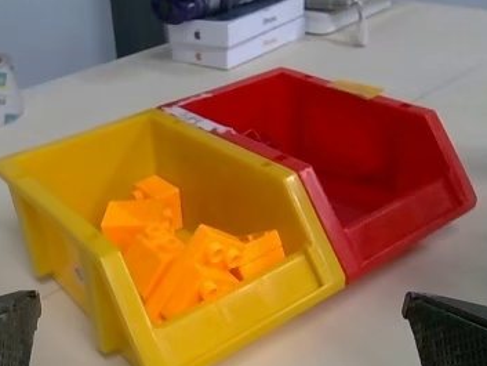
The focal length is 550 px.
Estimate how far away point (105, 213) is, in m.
0.35
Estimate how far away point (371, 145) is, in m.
0.36
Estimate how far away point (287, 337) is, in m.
0.29
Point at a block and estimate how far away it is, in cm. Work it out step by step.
Location: (155, 187)
Edges: (140, 181), (181, 212)
Size in pixels = √((181 - 140)² + (212 - 181)²) = 51 px
Actual size ≈ 3.7 cm
Distance from the camera = focal length × actual size / size in pixels = 550 × 3.7 / 51 = 39.9 cm
